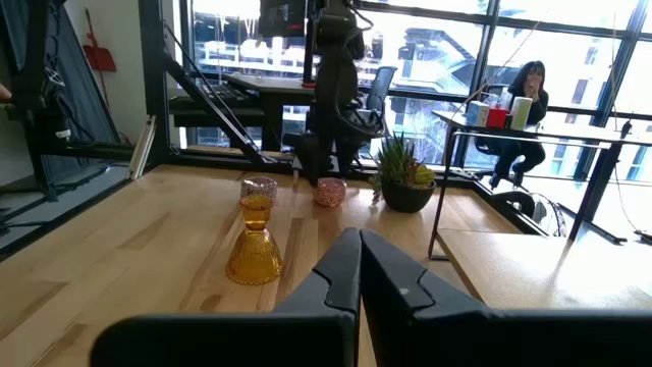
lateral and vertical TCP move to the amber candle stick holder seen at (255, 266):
Left by 0.099 m; down by 0.168 m
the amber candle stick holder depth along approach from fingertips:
0.230 m
